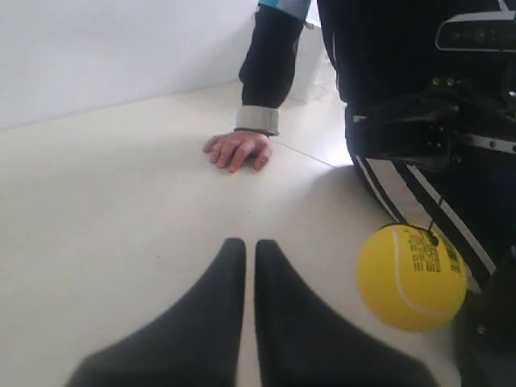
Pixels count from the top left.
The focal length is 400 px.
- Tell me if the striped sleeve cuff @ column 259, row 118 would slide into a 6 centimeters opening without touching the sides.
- Yes
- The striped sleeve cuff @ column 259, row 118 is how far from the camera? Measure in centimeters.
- 79.5 centimeters
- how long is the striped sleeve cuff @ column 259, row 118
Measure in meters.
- 0.085 meters
